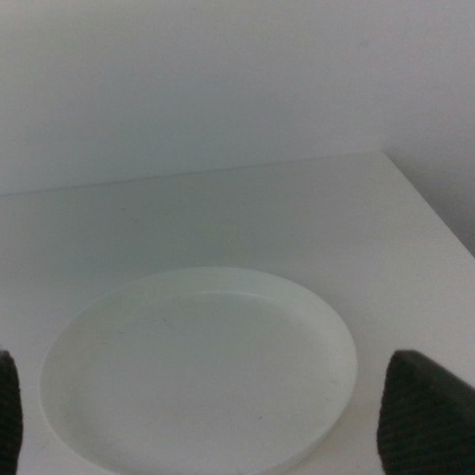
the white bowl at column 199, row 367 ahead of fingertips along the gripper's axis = 0.216 meters
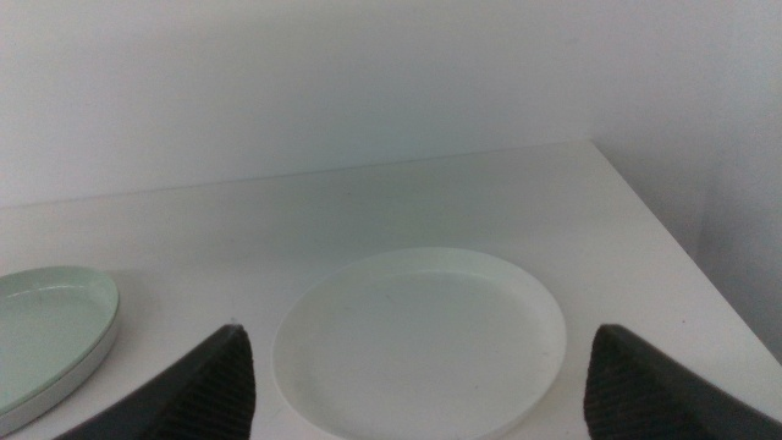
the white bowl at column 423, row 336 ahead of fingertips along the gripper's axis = 0.220 meters
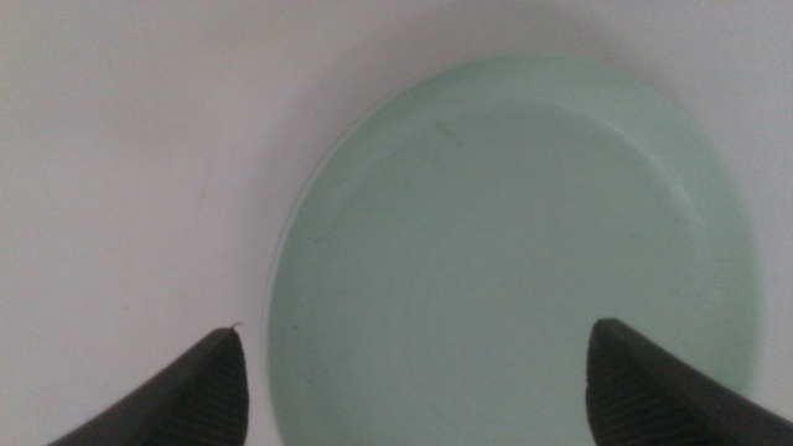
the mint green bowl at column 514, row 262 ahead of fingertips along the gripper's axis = 0.094 meters
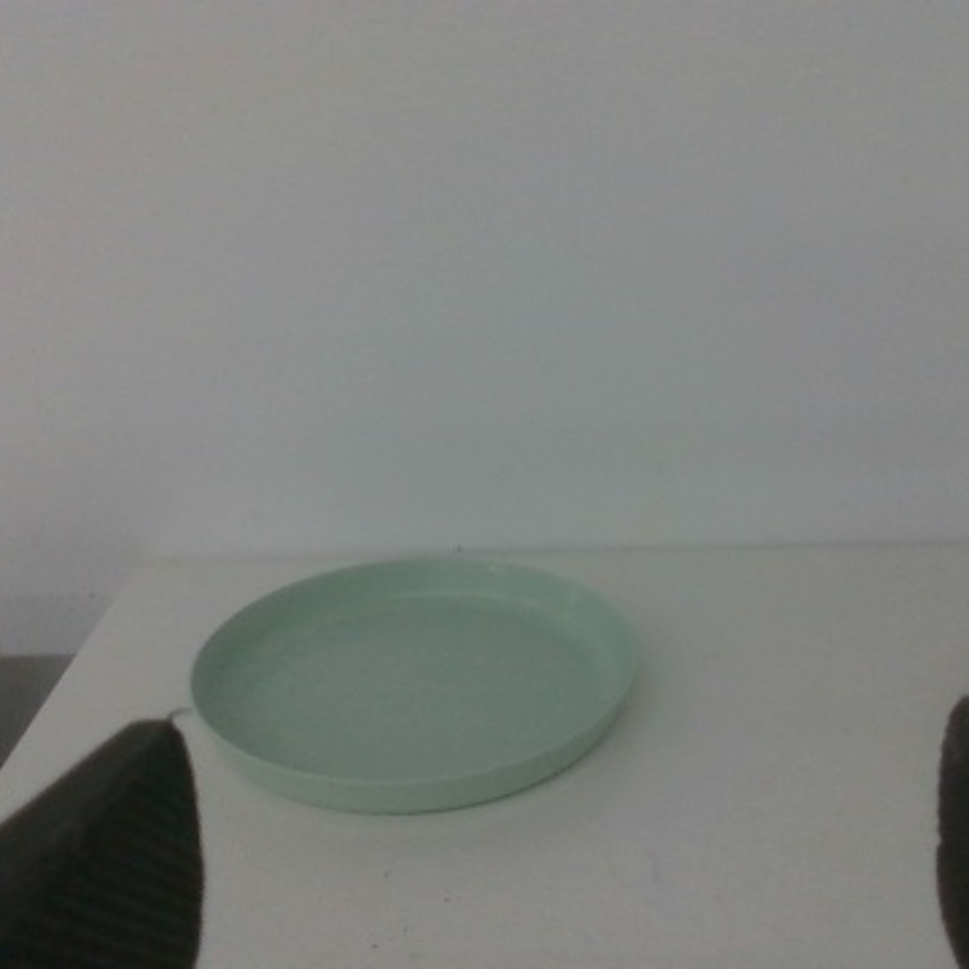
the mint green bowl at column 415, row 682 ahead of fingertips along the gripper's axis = 0.365 meters
